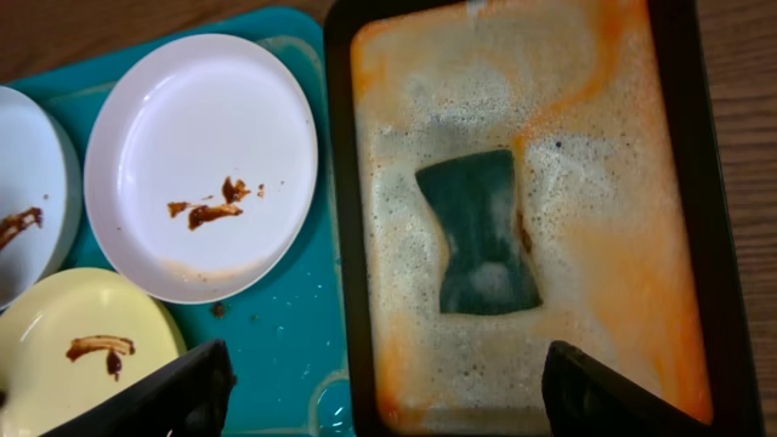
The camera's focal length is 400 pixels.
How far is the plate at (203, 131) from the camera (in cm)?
28.1
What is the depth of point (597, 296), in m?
0.215
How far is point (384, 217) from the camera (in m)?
0.246
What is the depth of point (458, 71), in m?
0.243
